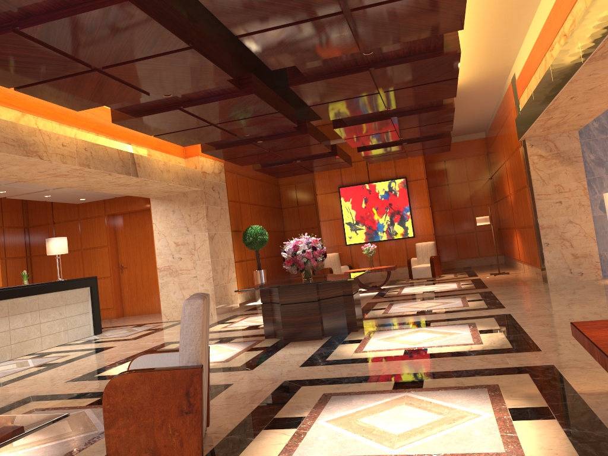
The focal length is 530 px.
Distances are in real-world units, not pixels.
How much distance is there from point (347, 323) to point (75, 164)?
4.44 metres

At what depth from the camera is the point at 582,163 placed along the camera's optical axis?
31.6 feet

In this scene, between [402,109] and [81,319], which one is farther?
[81,319]

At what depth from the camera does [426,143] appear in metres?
12.4

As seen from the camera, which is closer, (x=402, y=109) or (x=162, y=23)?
(x=162, y=23)

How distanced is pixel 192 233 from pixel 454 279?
6419 mm

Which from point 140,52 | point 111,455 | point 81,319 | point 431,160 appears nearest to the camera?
point 111,455

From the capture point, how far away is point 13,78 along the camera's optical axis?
5423 mm

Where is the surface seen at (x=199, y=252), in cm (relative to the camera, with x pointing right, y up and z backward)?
(-227, -98, -1146)

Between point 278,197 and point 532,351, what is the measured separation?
44.8 ft

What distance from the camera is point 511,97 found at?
10694 millimetres

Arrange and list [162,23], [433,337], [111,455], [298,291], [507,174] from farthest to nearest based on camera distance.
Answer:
[507,174]
[298,291]
[433,337]
[162,23]
[111,455]

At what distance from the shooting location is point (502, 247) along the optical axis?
16059 millimetres

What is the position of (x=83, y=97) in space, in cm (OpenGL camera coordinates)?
(-263, 130, -627)

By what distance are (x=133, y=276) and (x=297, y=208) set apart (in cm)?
634

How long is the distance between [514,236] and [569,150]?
3712 mm

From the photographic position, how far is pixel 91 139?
851 cm

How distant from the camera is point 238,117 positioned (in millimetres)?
8027

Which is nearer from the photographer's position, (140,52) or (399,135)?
(140,52)

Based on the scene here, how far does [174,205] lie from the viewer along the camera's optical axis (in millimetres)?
11662

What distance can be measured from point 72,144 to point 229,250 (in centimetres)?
553

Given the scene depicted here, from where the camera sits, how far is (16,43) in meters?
4.65

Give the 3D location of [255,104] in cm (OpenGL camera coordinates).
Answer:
(-69, 145, -744)
